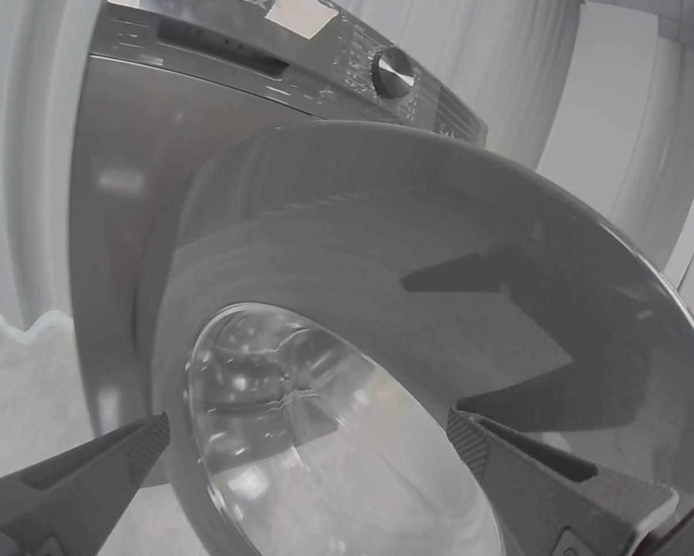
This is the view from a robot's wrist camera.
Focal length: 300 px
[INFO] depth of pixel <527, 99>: 1588 mm
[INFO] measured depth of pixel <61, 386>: 507 mm
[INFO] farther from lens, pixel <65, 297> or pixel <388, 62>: pixel <65, 297>
